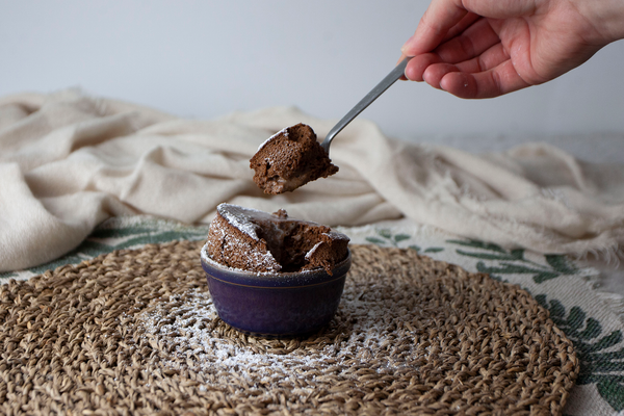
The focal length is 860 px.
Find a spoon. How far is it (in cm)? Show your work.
Pixel: (365, 102)
Opposite edges: (321, 146), (409, 58)
Size in pixels = sqrt((409 - 321)**2 + (146 - 58)**2) = 124 px
Real size ~ 7.9 cm
Depth = focal length * real size / size in pixels = 860 * 7.9 / 124 = 54.8 cm
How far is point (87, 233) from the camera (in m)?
0.70
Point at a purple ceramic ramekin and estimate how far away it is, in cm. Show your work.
Pixel: (276, 297)
Opposite edges: (210, 294), (339, 300)
Size in pixels = sqrt((339 - 210)**2 + (300 - 294)**2) = 129 px
Real size ~ 7.6 cm
Depth = focal length * real size / size in pixels = 860 * 7.6 / 129 = 50.7 cm
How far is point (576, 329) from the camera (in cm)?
55.1
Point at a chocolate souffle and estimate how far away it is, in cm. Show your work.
Pixel: (271, 241)
Opposite edges: (208, 233), (347, 251)
Size in pixels = sqrt((347 - 208)**2 + (251 - 233)**2) = 140 px
Real size ~ 8.5 cm
Depth = focal length * real size / size in pixels = 860 * 8.5 / 140 = 52.2 cm
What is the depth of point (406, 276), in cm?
62.5
